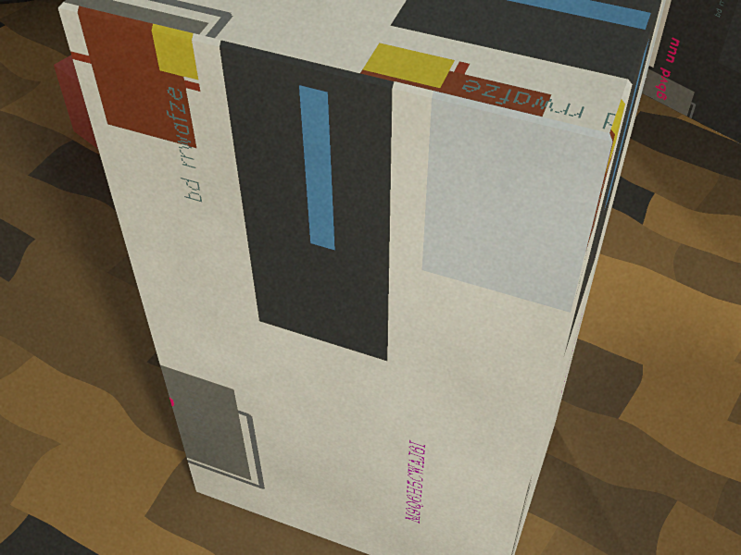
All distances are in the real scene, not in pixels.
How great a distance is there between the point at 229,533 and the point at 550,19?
0.19 m

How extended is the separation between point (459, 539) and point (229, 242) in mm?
108

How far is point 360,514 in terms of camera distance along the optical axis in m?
0.27

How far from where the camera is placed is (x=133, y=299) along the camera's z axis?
348 mm

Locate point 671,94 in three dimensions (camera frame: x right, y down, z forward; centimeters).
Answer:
(12.6, -7.7, 41.0)

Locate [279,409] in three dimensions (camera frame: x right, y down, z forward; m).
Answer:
(-0.022, 0.033, 0.241)

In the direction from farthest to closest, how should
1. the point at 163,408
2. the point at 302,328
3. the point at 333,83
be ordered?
the point at 163,408 → the point at 302,328 → the point at 333,83

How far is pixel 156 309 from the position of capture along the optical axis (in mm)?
228

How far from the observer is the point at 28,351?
33.3 centimetres

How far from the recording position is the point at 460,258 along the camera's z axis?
0.576 ft

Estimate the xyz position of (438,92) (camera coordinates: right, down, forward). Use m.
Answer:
(0.010, -0.029, 0.151)

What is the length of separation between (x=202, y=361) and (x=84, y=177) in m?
0.18

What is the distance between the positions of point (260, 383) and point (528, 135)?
0.11 metres

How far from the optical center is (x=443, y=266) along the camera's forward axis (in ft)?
0.59

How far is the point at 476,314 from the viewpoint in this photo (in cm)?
18.5

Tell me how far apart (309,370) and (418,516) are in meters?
0.06

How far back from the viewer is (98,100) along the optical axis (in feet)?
0.59

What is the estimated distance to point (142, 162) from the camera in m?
0.19

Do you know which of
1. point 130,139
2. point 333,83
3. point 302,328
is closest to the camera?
point 333,83

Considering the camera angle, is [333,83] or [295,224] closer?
[333,83]

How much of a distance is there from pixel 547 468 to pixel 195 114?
7.03 inches

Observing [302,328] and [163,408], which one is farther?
[163,408]
